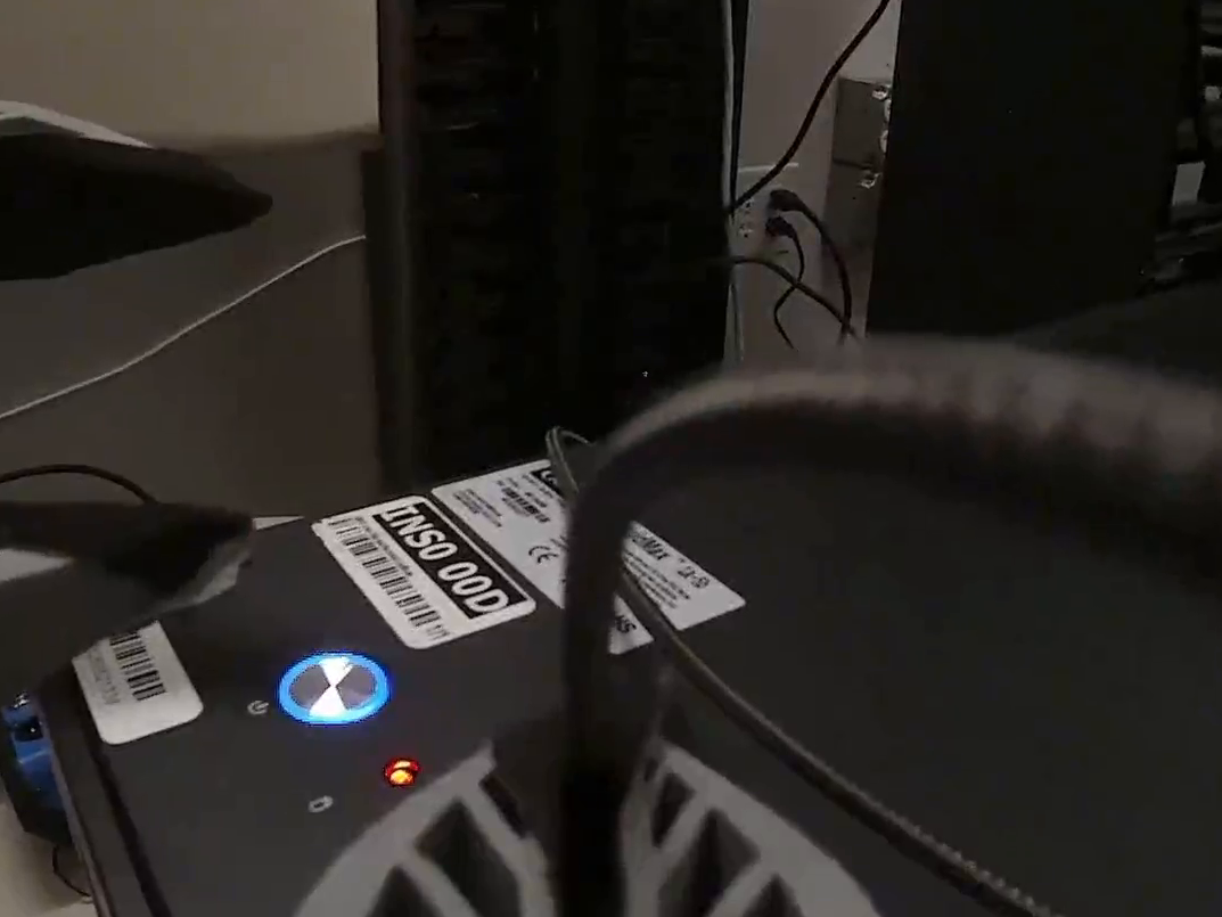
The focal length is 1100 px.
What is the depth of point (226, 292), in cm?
104.4
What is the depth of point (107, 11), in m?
0.605
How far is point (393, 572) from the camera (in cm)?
20.9
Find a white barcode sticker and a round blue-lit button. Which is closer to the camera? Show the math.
White barcode sticker: at (419, 566), depth: about 21.2 cm
Round blue-lit button: at (328, 692), depth: about 17.7 cm
Compare the depths: 17.7 < 21.2
Answer: round blue-lit button
